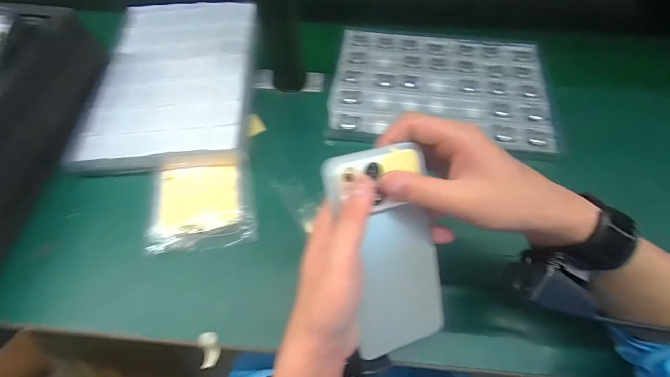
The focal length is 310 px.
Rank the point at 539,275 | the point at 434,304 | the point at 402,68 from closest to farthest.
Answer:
the point at 539,275 < the point at 434,304 < the point at 402,68

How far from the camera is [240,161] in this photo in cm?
40.2

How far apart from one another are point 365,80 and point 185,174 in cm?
28.8

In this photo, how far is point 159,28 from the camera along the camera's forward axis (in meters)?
0.514

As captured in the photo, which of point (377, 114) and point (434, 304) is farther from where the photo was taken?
point (377, 114)

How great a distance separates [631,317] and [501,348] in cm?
11.2

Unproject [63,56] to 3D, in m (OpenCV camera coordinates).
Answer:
(-0.339, -0.164, 0.392)

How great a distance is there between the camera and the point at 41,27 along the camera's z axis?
0.369 meters

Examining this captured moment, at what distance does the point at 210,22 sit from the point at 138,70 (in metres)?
0.138

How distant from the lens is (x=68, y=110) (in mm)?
407

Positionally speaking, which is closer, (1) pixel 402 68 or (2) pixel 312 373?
(2) pixel 312 373

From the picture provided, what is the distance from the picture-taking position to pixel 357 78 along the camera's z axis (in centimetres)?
48.1

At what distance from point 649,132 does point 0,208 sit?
0.721 metres

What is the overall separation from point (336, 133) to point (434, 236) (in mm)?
235

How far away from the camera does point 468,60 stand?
0.501 meters

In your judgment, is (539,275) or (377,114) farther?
(377,114)

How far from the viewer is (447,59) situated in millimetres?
505

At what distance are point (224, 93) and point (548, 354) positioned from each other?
1.586 feet

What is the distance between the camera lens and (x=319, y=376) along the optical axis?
203mm

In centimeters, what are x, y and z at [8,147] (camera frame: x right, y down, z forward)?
(-36.5, -4.6, 35.2)

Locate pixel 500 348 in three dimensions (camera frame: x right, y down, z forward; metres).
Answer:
(0.169, 0.162, 0.320)

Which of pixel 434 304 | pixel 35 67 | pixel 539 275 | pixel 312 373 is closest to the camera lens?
pixel 312 373

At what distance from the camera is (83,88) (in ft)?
1.392
